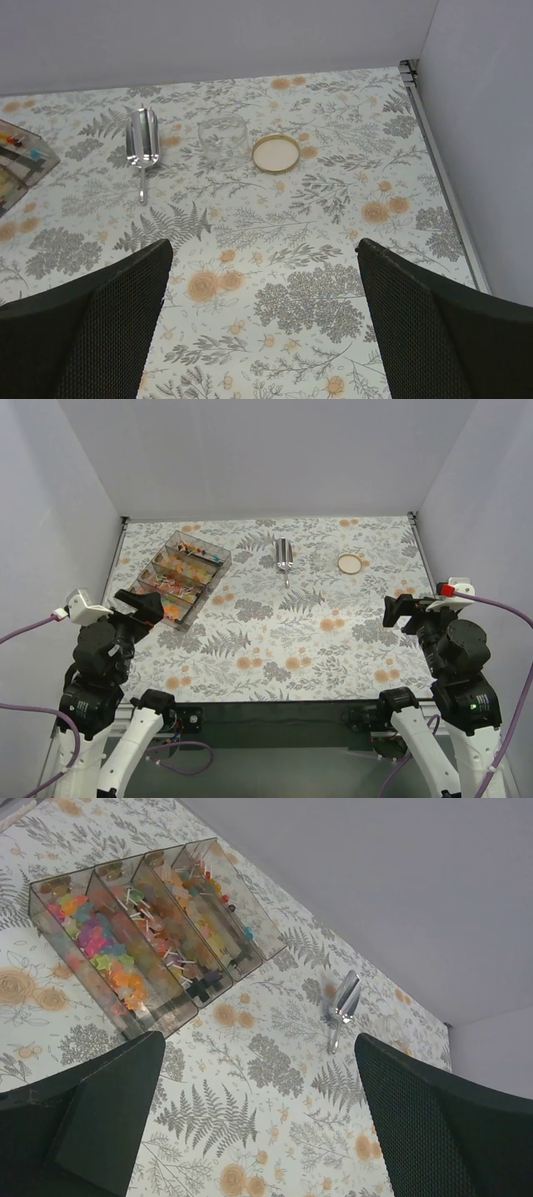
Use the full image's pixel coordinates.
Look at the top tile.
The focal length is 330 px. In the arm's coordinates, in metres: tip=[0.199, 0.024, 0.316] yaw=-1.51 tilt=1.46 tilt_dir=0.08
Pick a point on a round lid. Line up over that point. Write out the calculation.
Round lid: pixel (276, 153)
Spot straight below the gripper: (289, 354)
Gap right in the image: about -0.015 m
Gap up in the image: about 0.330 m
Image right, in the arm's axes = (cos(yaw), sin(yaw)) = (cos(-1.51), sin(-1.51)) = (0.061, -0.998)
Image up, in the arm's axes = (-sin(yaw), cos(yaw)) = (0.998, 0.061)
Move = gap right * image right + gap up * image up = -0.015 * (0.061, -0.998) + 0.330 * (0.998, 0.061) = (0.328, 0.035) m
Target = tip + move = (0.199, 0.024) + (0.328, 0.035) = (0.527, 0.059) m
Length of the move = sqrt(0.328^2 + 0.035^2) = 0.330 m
Lined up before moving (within 0.02 m)? 0.330 >= 0.02, so no
